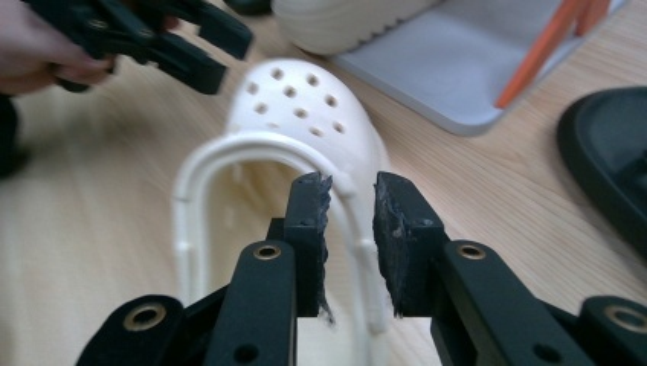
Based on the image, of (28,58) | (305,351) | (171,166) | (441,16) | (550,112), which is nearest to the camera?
(305,351)

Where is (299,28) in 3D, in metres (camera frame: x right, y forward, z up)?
(-0.019, 0.280, 0.131)

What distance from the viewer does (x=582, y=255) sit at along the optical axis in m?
0.187

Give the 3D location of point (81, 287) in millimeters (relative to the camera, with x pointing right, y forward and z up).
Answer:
(-167, 227, -73)

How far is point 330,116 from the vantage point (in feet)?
0.627

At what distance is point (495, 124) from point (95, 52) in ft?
0.860

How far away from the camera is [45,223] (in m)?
0.264

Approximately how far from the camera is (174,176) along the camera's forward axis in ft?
0.883

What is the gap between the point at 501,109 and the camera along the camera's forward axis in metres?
0.238

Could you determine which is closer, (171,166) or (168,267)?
(168,267)

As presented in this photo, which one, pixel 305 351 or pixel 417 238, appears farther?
pixel 305 351

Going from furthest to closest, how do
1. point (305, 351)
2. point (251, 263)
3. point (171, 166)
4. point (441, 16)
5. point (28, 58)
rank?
point (441, 16) → point (171, 166) → point (28, 58) → point (305, 351) → point (251, 263)

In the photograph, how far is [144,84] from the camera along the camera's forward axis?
0.345m

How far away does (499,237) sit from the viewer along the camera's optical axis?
0.658 ft

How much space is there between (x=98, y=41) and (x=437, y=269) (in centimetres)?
20.0

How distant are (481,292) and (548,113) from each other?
24.4 cm

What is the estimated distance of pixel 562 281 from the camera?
182 millimetres

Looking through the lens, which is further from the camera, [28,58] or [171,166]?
[171,166]

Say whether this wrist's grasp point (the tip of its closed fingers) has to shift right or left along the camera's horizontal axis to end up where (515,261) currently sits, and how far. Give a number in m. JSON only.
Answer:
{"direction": "right", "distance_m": 0.103}

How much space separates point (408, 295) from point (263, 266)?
0.112ft

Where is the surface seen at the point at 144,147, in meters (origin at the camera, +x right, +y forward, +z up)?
(-0.159, 0.294, 0.032)

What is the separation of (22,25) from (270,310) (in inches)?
9.52

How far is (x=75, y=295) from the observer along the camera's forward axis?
0.739ft

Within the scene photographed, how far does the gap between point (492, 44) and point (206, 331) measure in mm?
309

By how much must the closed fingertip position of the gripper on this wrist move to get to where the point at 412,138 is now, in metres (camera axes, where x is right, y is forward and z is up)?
(0.059, 0.140, 0.040)

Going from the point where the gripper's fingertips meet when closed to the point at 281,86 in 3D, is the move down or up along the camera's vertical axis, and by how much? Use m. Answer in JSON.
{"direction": "up", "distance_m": 0.066}

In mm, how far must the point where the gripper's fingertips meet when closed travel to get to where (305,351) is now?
112
